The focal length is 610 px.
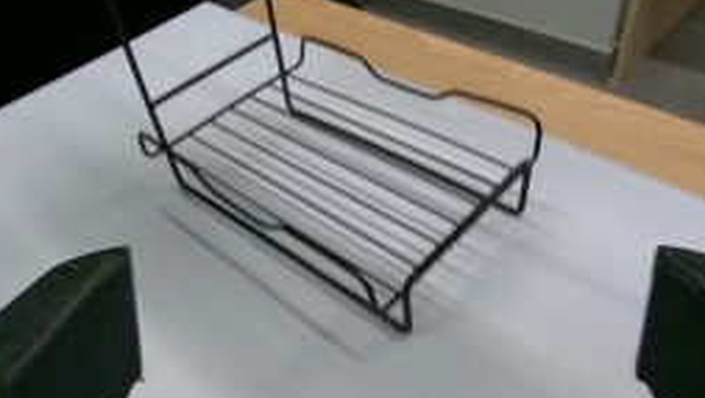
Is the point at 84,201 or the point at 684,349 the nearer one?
the point at 684,349

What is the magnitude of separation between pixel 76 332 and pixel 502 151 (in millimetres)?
359

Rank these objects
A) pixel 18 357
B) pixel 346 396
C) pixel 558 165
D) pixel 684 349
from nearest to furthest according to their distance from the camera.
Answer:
1. pixel 18 357
2. pixel 684 349
3. pixel 346 396
4. pixel 558 165

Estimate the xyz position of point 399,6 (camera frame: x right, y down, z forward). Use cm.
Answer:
(13.4, -55.0, 177.6)

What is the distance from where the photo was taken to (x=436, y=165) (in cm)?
39.9

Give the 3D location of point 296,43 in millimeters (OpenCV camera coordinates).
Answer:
(-49, -136, 539)

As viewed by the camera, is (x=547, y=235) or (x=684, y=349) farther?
(x=547, y=235)

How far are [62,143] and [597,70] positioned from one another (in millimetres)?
1343

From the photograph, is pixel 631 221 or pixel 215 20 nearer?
pixel 631 221

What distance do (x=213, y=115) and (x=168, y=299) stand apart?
6.90 inches

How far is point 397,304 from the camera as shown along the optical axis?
322mm

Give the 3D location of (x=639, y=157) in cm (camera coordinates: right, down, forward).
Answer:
(19.2, -2.8, 41.3)

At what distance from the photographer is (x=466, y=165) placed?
398mm

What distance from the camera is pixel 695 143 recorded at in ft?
1.368

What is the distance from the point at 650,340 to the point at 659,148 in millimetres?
364

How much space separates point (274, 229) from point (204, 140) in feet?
0.381

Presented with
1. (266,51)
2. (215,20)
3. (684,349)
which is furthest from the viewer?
(215,20)

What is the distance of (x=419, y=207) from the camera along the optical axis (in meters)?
0.373

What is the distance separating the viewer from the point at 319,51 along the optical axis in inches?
20.63

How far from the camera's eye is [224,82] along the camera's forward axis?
0.506 meters

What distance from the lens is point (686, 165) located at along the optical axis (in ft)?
1.320

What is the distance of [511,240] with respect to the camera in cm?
34.6

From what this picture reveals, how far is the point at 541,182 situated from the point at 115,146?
30.7 cm
